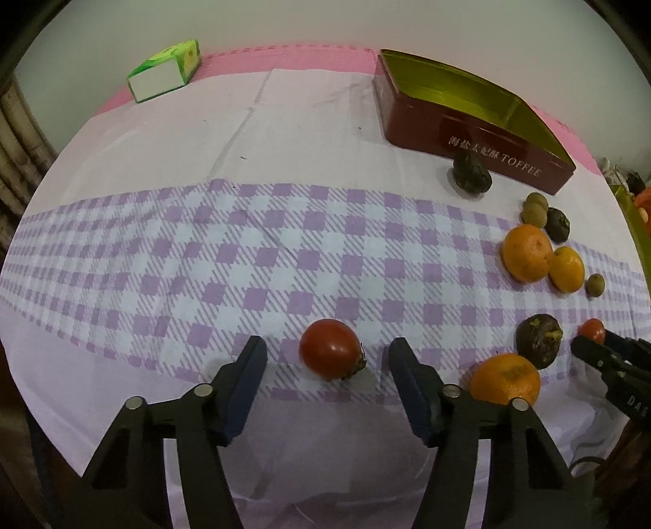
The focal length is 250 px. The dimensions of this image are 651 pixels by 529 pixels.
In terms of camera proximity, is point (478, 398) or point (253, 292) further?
point (253, 292)

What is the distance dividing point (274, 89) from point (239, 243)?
0.222 m

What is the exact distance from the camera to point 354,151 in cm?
18.7

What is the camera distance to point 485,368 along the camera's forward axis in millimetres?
105

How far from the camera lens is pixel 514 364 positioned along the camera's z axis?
9.6 cm

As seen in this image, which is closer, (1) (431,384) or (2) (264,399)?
(1) (431,384)

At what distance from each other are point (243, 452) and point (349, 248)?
0.130m

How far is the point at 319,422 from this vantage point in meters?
0.108

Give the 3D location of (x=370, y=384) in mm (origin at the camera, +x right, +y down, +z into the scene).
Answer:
(23, 56, 118)

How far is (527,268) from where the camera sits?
0.420 ft

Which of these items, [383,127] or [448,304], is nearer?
[448,304]

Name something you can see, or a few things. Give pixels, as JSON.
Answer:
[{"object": "green box", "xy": [164, 71]}]

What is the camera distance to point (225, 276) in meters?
0.138

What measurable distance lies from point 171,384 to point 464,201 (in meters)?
0.239

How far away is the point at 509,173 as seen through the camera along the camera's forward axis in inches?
7.50

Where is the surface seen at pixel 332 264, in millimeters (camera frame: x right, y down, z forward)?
(4, -6, 145)

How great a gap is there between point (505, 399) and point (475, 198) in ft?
0.521

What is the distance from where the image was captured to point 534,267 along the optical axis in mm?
125
